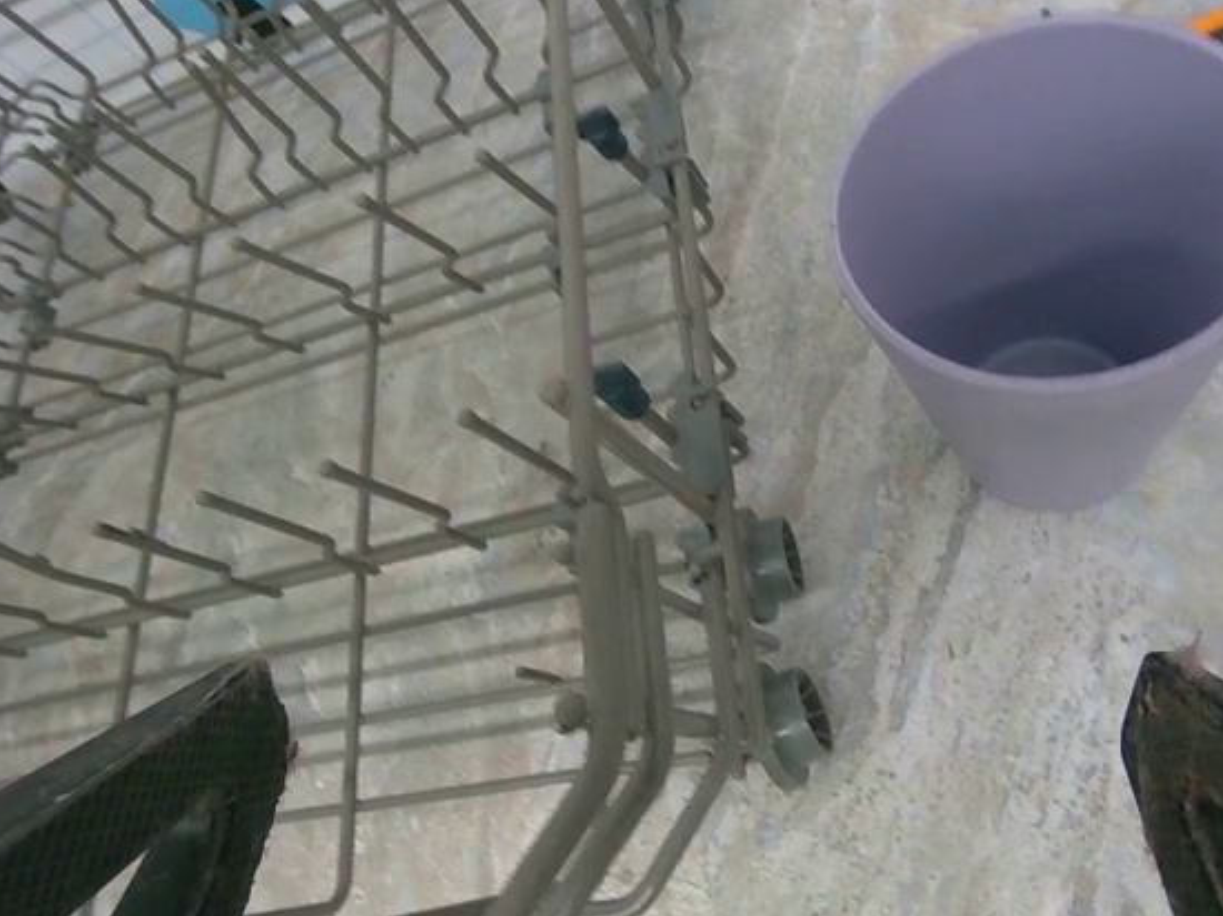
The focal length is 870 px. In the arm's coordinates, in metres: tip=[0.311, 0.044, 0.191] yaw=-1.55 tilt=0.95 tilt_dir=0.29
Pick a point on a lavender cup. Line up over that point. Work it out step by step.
Lavender cup: pixel (1066, 272)
Going straight down, the gripper lands at: (924, 762)
Offset right in the picture ≈ 0.060 m
Offset up in the picture ≈ 0.129 m
Picture right, in the arm's axes = (cos(yaw), sin(yaw)) = (cos(-1.55), sin(-1.55)) = (0.021, -1.000)
Picture up, in the arm's axes = (-sin(yaw), cos(yaw)) = (1.000, 0.021)
Move = offset right × picture right + offset up × picture up = 0.060 × (0.021, -1.000) + 0.129 × (1.000, 0.021) = (0.130, -0.057) m
Target = tip + move = (0.311, 0.044) + (0.130, -0.057) = (0.441, -0.013) m
Length of the move = √(0.130² + (-0.057)²) = 0.142 m
Lined up before moving (within 0.02 m)? 0.142 ≥ 0.02, so no
